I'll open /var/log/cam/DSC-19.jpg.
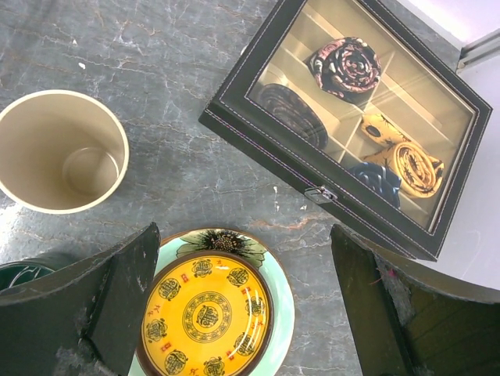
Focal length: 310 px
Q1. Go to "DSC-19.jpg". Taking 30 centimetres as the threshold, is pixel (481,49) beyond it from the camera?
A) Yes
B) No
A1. A

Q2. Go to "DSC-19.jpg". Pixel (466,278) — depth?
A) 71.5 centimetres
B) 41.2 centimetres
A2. B

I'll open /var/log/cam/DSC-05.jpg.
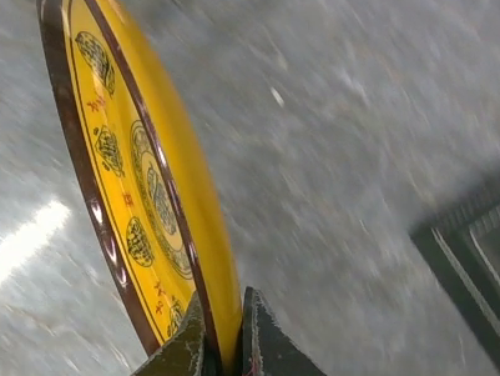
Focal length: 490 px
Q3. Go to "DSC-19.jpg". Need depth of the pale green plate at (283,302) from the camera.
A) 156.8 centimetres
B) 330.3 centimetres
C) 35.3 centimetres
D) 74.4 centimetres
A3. C

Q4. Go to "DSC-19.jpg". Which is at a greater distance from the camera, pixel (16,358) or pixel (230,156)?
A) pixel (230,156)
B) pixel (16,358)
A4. A

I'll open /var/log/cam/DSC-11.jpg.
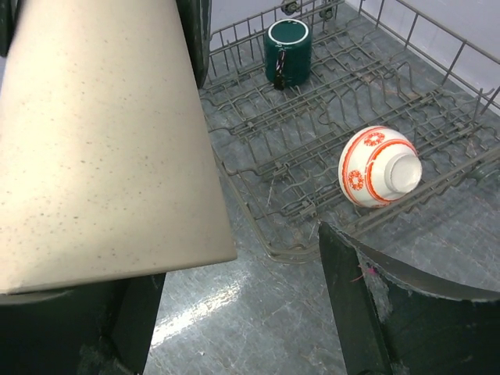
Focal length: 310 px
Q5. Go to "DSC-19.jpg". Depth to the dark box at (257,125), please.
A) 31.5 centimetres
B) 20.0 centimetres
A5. A

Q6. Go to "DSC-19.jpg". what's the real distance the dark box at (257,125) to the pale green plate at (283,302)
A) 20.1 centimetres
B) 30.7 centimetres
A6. A

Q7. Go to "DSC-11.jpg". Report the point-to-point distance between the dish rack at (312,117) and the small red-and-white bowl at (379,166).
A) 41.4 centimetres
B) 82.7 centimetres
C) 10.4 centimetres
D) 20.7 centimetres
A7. D

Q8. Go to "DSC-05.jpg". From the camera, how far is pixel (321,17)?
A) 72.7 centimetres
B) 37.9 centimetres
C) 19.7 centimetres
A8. B

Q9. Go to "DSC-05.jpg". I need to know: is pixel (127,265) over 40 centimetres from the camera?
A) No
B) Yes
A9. A

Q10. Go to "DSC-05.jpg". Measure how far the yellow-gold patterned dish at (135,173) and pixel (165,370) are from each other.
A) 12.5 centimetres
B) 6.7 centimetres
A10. A

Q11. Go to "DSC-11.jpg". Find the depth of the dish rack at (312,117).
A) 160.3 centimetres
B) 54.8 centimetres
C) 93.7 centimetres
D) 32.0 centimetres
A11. B

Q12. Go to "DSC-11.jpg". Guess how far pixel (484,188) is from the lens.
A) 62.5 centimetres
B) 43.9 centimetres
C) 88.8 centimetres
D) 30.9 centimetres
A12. B

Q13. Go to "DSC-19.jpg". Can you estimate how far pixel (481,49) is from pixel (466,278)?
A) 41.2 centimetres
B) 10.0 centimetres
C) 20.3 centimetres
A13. A

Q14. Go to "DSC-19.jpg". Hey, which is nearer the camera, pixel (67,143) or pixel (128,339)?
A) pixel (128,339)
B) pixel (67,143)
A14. A

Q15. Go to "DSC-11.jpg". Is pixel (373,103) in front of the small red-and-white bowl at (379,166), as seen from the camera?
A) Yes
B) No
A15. B

